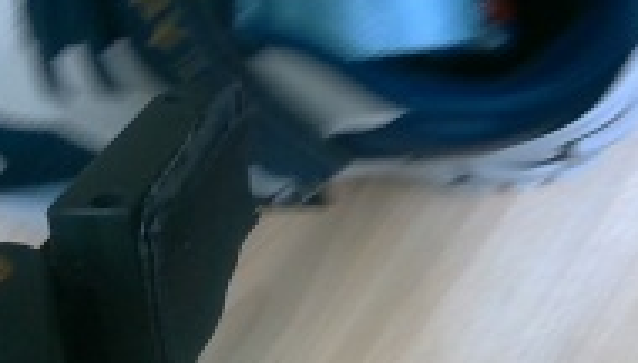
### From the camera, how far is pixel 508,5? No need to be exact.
15 cm.

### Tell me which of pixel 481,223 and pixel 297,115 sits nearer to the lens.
Pixel 297,115.

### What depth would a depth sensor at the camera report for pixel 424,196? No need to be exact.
22 cm.

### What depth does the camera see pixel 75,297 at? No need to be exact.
8 cm.

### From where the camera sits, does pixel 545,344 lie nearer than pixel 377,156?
Nope.

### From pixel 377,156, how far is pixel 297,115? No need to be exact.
2 cm.

